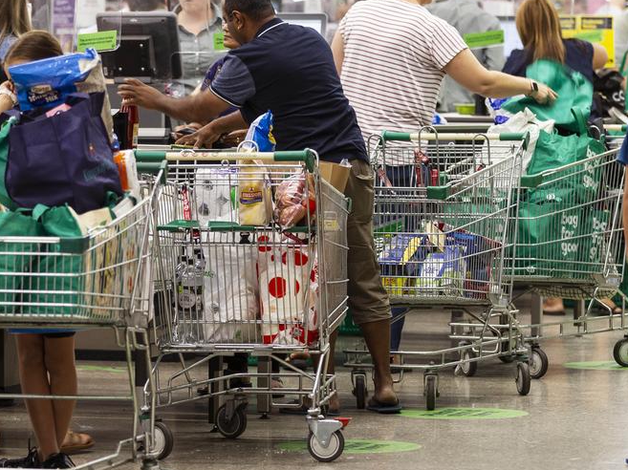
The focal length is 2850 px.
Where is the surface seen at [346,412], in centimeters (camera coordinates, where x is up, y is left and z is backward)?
(-70, -13, -1132)

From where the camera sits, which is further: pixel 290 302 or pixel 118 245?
pixel 290 302

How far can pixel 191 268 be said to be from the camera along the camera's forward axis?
31.1ft

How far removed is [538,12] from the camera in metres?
14.5

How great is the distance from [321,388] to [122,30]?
4773 millimetres

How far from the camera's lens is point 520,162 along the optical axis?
11.3 m

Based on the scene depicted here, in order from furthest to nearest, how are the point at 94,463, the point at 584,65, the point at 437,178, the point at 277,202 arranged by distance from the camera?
the point at 584,65, the point at 437,178, the point at 277,202, the point at 94,463

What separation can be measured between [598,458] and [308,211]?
1269 millimetres

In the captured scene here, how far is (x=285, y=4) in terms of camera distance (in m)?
20.3

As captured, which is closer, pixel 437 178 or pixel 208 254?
pixel 208 254

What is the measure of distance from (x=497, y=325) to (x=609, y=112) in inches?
157

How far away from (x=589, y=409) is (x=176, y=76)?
3.68 meters

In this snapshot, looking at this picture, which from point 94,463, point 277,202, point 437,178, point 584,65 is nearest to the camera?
point 94,463

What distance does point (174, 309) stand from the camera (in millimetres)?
9527

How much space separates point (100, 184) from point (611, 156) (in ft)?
17.0

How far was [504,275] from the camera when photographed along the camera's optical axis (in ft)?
38.8

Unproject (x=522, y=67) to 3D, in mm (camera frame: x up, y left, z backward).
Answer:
(857, -1064, -14595)

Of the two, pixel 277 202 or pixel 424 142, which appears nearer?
pixel 277 202

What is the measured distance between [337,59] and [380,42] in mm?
936

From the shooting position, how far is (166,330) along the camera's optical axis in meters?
9.55

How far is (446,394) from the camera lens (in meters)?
12.2

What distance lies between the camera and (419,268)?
11399 millimetres

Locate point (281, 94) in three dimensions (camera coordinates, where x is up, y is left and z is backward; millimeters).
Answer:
(512, 118, -10372)
